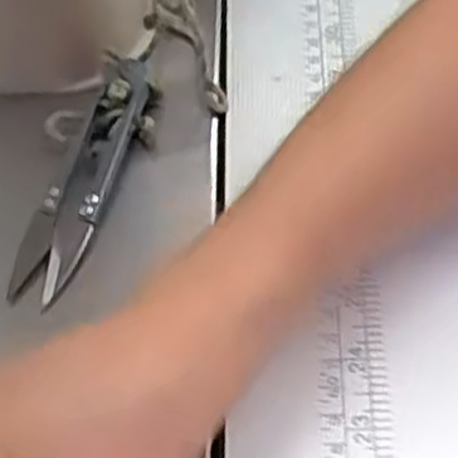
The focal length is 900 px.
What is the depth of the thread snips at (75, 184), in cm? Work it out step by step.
Opposite edges: (142, 56), (16, 302)
Physical size ≈ 10.0 cm
Size in the image = √((142 − 16)² + (302 − 56)²) = 276 px
Distance from the camera = focal length × physical size / size in the image = 900 × 10.0 / 276 = 32.6 cm
